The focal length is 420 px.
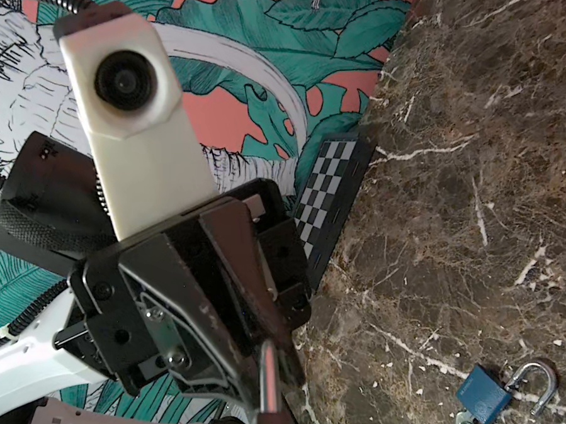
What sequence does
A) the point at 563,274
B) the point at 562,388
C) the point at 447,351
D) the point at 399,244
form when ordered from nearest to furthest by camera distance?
the point at 562,388, the point at 563,274, the point at 447,351, the point at 399,244

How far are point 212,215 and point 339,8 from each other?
2.295 feet

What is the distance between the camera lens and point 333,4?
30.23 inches

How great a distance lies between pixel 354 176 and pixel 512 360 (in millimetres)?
371

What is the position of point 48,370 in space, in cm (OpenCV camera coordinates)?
(-17.6, 11.2, 30.0)

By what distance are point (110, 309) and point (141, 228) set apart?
0.04 metres

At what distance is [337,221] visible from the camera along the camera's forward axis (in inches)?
27.01

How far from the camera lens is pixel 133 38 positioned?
14.7 cm

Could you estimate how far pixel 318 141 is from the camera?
809 millimetres

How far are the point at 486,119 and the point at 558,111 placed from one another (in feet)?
0.28

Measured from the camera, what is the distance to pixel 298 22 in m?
0.75

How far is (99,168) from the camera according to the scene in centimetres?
16.1

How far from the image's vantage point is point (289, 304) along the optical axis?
0.648ft

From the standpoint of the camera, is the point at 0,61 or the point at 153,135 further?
the point at 0,61

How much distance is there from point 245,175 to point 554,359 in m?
0.55

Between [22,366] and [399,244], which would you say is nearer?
[22,366]

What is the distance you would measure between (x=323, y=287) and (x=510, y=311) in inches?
12.67

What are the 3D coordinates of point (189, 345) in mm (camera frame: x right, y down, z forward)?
(-34, 46, 148)

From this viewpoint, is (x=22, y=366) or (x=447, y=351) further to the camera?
(x=447, y=351)

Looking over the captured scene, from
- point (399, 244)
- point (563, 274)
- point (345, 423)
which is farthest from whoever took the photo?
point (399, 244)

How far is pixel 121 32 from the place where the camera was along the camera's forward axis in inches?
5.77

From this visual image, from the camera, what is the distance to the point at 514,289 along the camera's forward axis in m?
0.39

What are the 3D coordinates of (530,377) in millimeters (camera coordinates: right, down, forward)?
(204, 130, 348)
